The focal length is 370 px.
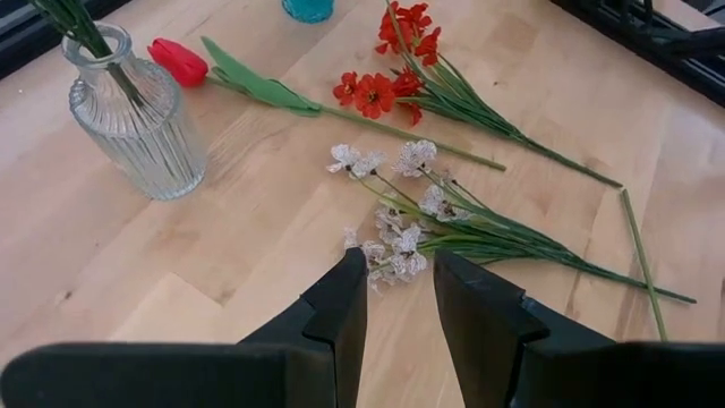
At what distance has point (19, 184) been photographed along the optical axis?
0.261 metres

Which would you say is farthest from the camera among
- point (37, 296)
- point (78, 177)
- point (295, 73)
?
point (295, 73)

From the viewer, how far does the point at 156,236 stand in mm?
267

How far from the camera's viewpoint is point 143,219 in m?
0.270

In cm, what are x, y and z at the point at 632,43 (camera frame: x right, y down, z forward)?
(34.7, -21.4, 47.1)

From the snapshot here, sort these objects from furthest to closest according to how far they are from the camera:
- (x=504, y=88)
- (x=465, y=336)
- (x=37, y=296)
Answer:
(x=504, y=88)
(x=37, y=296)
(x=465, y=336)

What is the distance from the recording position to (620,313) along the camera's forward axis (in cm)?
32.0

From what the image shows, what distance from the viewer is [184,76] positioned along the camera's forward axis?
0.308m

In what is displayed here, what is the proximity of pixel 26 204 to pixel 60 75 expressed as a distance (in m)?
0.116

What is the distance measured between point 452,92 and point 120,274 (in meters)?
0.318

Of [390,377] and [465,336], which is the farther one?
[390,377]

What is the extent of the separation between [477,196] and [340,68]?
0.183 m

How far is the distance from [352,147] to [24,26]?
0.284 m

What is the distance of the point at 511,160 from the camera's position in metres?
0.363

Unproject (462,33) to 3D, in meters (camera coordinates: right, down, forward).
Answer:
(0.113, -0.202, 0.423)

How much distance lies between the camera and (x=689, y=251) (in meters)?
0.364

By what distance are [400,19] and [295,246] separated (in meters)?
0.242

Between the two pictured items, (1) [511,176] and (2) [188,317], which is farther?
(1) [511,176]

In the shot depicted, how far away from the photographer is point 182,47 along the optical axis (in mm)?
308

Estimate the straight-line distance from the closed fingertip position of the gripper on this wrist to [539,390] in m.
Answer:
0.059

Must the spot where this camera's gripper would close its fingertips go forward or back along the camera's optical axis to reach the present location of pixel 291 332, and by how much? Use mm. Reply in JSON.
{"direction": "back", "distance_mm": 49}

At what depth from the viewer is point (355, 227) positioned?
30.2 cm

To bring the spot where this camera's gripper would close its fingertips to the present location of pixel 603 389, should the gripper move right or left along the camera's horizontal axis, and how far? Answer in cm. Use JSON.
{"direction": "right", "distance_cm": 1.7}

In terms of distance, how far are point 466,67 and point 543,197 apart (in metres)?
0.164

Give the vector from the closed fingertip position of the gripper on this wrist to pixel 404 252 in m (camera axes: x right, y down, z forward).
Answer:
(0.019, 0.013, 0.161)

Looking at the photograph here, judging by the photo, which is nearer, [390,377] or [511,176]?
[390,377]

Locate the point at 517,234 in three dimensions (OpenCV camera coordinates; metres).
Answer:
(0.132, 0.022, 0.318)
